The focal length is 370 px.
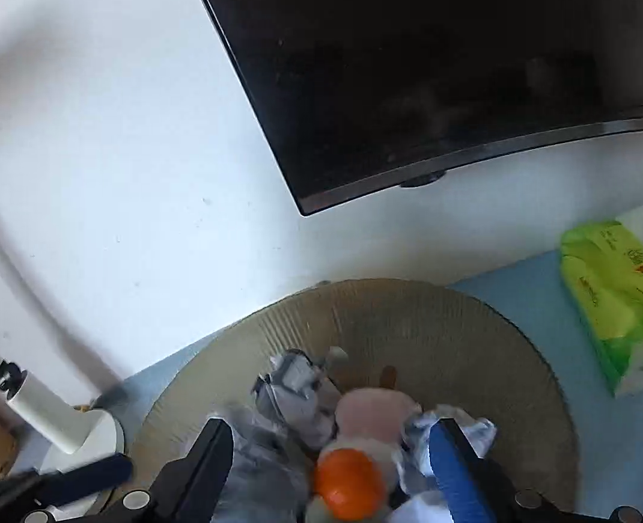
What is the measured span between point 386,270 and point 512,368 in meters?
0.147

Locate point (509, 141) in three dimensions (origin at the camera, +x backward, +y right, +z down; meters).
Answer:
(-0.155, 0.088, -0.061)

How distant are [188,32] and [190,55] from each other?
1.7 cm

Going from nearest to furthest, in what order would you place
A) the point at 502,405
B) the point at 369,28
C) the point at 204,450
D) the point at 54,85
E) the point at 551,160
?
the point at 204,450 < the point at 369,28 < the point at 502,405 < the point at 54,85 < the point at 551,160

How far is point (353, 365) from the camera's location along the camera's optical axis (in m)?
0.248

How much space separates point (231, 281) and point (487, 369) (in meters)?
0.208

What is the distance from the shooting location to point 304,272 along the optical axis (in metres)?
0.303

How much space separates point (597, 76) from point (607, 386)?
0.673 feet

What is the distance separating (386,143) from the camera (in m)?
0.157

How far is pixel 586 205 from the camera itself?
27.7 centimetres

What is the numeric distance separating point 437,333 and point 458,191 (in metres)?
0.117

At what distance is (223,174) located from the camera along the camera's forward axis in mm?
257

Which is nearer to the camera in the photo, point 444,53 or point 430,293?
point 444,53

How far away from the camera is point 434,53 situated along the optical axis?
0.136 m

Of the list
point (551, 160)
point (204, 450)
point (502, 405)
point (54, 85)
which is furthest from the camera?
point (551, 160)

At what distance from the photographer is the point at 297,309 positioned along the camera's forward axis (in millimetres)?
276

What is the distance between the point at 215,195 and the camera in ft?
0.868

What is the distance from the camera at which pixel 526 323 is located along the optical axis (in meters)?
0.272

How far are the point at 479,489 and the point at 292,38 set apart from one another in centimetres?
16.7

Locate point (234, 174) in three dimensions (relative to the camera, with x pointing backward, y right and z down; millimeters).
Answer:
(-258, -62, -64)

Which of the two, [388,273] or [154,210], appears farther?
[388,273]

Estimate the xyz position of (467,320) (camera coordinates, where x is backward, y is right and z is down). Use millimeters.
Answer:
(-213, 89, 34)

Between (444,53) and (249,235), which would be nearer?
(444,53)
